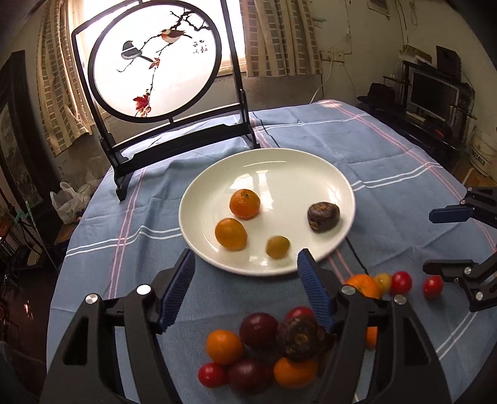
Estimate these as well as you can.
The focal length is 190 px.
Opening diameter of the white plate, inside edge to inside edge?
around 9.7 in

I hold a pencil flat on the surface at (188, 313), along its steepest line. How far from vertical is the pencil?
around 90°

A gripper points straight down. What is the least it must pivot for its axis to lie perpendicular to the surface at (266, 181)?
around 4°

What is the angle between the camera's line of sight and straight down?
around 47°

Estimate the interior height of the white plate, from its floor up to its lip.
around 1.2 in

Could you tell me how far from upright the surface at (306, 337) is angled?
around 81°

